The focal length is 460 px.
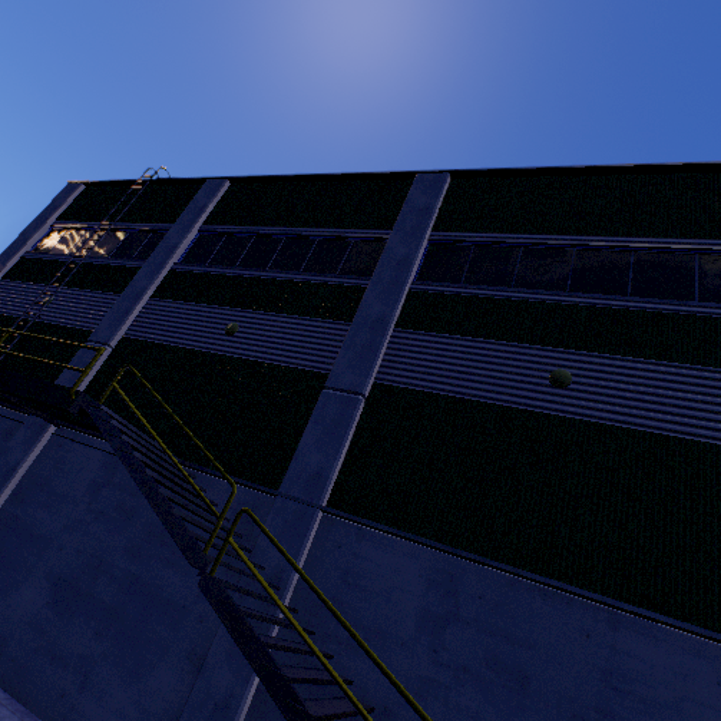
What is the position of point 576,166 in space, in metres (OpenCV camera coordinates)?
(5.45, -4.91, 12.02)

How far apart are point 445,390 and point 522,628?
14.2 ft

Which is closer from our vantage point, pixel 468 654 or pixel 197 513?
pixel 468 654

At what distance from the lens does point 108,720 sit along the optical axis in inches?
296

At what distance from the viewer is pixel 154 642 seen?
807 centimetres

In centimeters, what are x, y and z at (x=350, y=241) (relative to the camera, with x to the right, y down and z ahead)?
(-32, -342, 1320)

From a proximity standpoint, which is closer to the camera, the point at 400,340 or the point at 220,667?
the point at 220,667

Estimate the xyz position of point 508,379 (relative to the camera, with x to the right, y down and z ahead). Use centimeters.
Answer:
(294, 37, 939)

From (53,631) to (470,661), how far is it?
790 cm

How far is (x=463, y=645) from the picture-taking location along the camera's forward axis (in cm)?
703

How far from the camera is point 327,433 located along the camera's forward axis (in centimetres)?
943

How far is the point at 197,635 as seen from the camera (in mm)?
7974

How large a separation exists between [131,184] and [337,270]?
11475 millimetres

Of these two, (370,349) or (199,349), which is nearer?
(370,349)

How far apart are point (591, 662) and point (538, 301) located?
6682 millimetres

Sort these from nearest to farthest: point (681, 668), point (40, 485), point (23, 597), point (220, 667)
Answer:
point (681, 668), point (220, 667), point (23, 597), point (40, 485)

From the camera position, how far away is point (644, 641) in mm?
6596

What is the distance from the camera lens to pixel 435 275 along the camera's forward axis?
458 inches

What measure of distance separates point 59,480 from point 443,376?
372 inches

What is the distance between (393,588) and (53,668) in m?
6.61

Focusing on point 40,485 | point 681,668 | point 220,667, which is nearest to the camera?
point 681,668

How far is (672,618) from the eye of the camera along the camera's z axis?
667cm

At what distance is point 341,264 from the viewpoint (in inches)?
501
